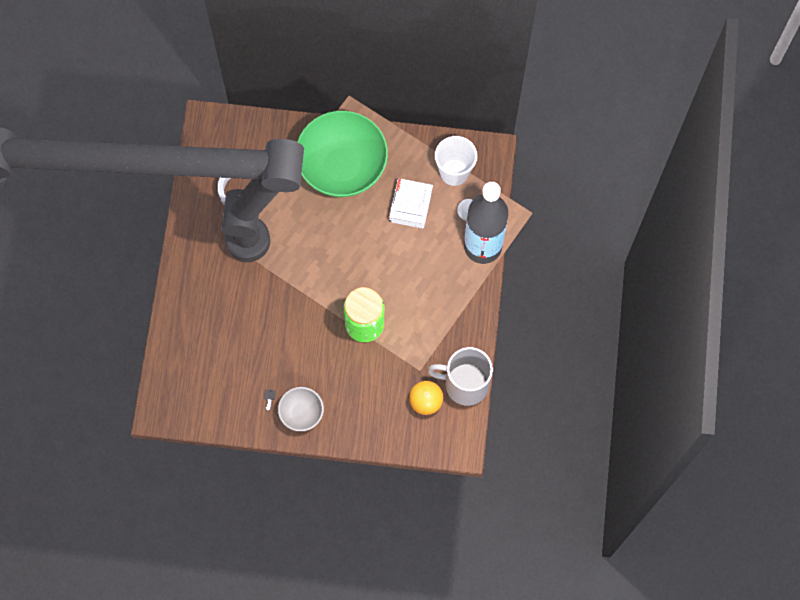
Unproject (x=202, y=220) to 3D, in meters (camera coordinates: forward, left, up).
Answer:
(3.226, 0.392, 0.158)

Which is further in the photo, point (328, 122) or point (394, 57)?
point (394, 57)

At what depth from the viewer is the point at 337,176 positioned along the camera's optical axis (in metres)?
3.250

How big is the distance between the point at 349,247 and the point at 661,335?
0.632 metres

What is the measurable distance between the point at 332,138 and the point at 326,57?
427 mm

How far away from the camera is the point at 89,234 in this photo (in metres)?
3.983

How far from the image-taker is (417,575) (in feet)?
12.256

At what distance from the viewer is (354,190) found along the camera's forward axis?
3.223 meters

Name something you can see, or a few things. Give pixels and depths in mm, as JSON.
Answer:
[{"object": "box", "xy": [410, 203], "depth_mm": 3204}, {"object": "bowl", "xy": [300, 409], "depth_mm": 3107}]

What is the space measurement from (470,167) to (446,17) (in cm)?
36.8

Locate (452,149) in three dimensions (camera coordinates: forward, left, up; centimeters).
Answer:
(322.4, -10.4, 29.8)

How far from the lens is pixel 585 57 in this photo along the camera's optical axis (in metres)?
4.130

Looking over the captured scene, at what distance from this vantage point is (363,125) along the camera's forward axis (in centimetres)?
324.5

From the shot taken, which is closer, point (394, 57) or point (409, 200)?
point (409, 200)

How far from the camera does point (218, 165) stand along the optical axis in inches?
110.39

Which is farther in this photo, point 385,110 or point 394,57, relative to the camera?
point 385,110

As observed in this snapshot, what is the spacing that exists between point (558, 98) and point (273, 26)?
891 millimetres

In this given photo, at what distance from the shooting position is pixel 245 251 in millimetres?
3168
